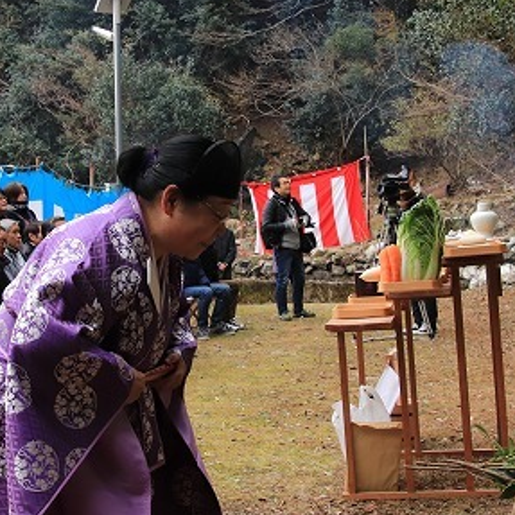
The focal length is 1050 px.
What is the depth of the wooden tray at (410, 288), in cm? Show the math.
Opposite edges: (379, 291), (450, 288)
Physical size ≈ 33.2 cm
Size in pixels = √((450 − 379)² + (291 − 288)²) = 71 px
Depth = focal length × physical size / size in pixels = 1050 × 33.2 / 71 = 491.0 cm
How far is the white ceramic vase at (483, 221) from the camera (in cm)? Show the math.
Opposite edges: (484, 200), (484, 237)
Physical size ≈ 19.4 cm
Size in pixels = 237 − 200 = 37 px
Depth = focal length × physical size / size in pixels = 1050 × 19.4 / 37 = 550.5 cm
